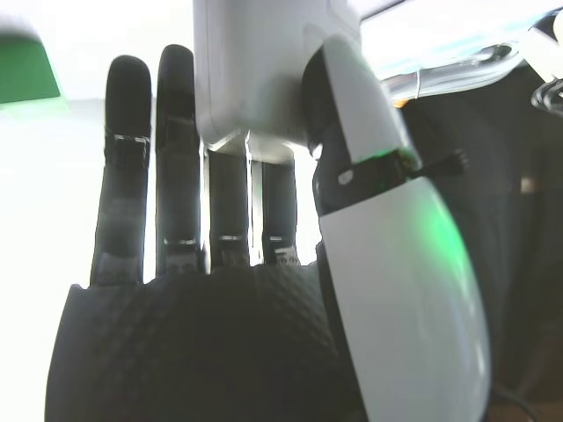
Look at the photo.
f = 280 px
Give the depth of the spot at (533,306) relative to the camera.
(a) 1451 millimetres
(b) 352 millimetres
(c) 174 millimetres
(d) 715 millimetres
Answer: (d)
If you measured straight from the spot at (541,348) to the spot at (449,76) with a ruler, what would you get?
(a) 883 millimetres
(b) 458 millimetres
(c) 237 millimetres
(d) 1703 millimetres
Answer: (a)
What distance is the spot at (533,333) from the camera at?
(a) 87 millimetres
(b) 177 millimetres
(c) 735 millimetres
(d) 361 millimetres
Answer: (c)
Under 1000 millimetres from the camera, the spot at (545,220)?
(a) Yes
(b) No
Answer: (a)
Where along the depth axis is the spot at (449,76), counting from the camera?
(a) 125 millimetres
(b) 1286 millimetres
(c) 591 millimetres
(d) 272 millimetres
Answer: (d)
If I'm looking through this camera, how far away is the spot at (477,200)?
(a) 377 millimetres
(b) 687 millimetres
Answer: (b)
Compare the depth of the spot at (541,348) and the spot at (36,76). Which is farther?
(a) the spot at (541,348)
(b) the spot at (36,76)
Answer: (a)
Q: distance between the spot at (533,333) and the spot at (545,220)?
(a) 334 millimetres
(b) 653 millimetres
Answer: (a)
